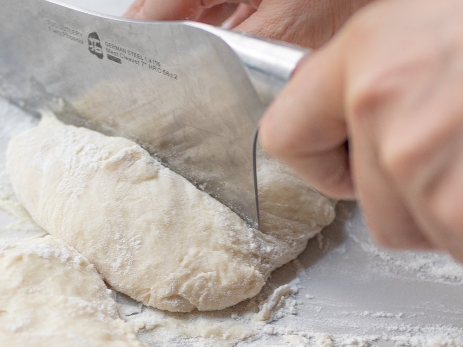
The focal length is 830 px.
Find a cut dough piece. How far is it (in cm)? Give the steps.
Location: (157, 219)
Opposite edges: (10, 171), (293, 257)
Size in pixels = sqrt((293 - 10)^2 + (257 - 171)^2) = 296 px
True size: about 14.1 cm
Distance = focal length * true size / size in pixels = 830 * 14.1 / 296 = 39.5 cm
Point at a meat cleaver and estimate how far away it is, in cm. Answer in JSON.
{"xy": [130, 79], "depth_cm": 40.7}
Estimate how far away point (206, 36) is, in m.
0.351
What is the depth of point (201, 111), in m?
0.384
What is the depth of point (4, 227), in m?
0.430
